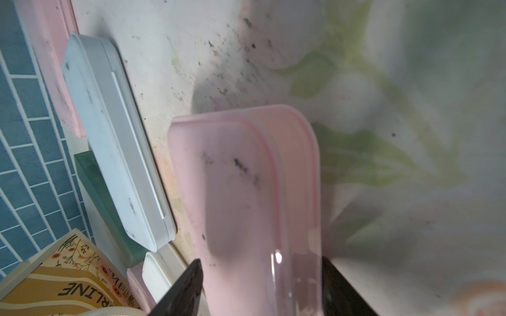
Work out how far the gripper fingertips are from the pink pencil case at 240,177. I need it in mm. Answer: 51
